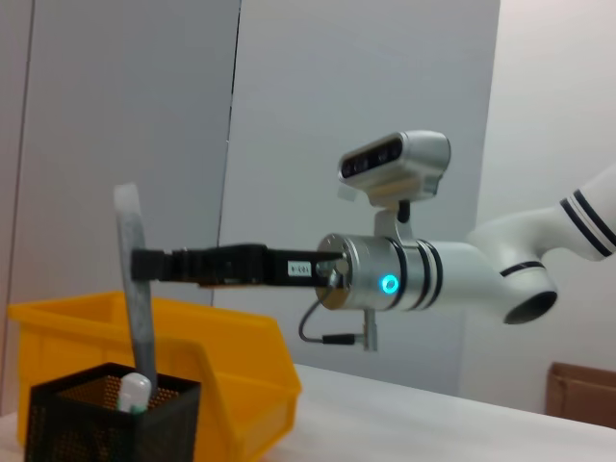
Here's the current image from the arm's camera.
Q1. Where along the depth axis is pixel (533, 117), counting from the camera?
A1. Estimated at 248.5 centimeters.

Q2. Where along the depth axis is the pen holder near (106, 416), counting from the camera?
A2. Estimated at 31.1 centimeters.

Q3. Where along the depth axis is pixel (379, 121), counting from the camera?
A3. Estimated at 91.4 centimeters.

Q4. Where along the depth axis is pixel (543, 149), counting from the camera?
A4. Estimated at 247.7 centimeters.

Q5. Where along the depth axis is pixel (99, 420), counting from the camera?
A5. Estimated at 31.2 centimeters.

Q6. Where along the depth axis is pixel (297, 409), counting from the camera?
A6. Estimated at 66.6 centimeters.

